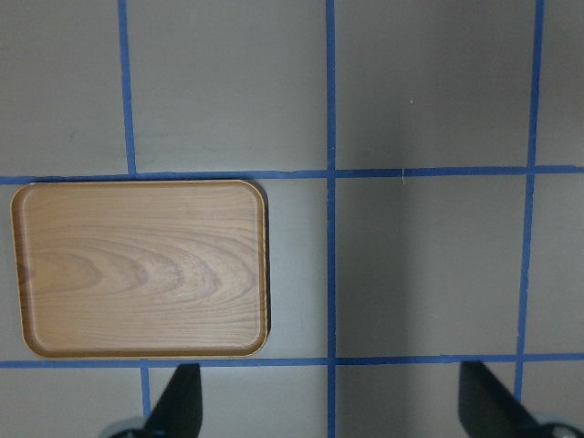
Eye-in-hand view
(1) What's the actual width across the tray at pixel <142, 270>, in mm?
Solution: 316 mm.
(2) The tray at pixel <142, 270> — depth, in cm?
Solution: 52.8 cm.
